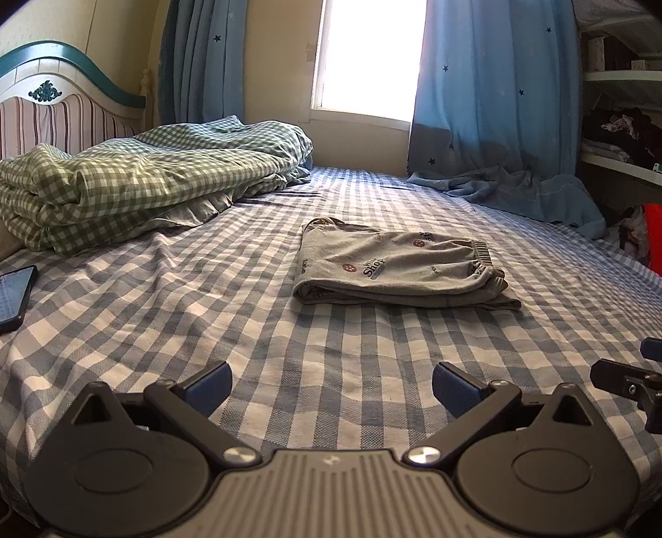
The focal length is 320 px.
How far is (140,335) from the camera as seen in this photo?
0.236m

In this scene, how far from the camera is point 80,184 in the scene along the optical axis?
31.8 centimetres

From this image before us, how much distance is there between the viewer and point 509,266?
0.508 m

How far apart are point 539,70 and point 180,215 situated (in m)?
1.754

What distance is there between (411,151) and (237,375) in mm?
1383

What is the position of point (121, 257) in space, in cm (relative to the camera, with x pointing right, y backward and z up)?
(-29.6, -37.4, 2.0)

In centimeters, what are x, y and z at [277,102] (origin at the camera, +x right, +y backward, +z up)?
(-25.6, -134.3, 80.1)

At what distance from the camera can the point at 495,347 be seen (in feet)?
0.905

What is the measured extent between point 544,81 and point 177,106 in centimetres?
182.7

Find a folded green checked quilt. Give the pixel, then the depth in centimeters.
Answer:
(138, 184), 41.4 centimeters

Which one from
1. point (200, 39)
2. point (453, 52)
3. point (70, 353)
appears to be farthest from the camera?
point (453, 52)

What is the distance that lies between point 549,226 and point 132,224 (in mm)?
1276

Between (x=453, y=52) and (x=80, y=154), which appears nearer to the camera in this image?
(x=80, y=154)

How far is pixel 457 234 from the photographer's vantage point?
0.639m

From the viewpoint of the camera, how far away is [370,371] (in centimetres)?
23.3

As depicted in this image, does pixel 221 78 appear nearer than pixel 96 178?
No

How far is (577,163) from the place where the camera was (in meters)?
1.151

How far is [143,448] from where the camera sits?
5.2cm

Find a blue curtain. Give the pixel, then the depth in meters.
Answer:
(519, 192), 1.214 meters

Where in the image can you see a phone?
[9,297]

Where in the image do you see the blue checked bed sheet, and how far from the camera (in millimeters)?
(201, 333), 243 millimeters

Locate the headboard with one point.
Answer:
(54, 100)
